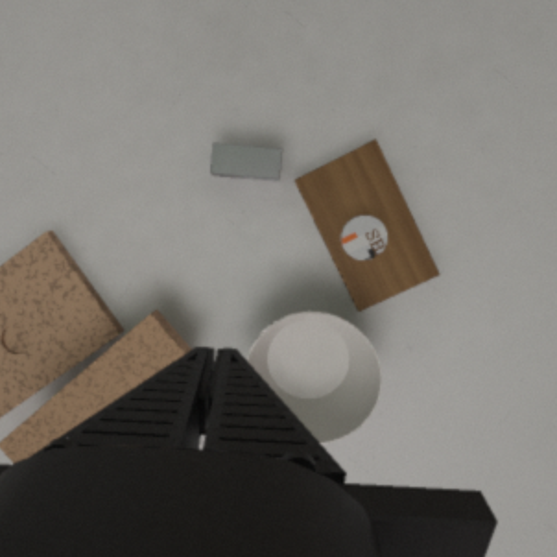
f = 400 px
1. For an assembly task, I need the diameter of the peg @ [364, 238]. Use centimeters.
3.6
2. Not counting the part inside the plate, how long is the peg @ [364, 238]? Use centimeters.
0.7
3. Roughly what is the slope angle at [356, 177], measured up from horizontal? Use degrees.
0
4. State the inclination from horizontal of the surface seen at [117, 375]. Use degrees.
13
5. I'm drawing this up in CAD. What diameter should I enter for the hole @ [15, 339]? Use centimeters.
2.7
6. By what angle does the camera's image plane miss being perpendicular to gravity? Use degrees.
9
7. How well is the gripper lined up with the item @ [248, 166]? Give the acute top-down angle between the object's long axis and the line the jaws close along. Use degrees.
3
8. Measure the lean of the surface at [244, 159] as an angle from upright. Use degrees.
90
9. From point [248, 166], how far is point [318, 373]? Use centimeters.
18.3
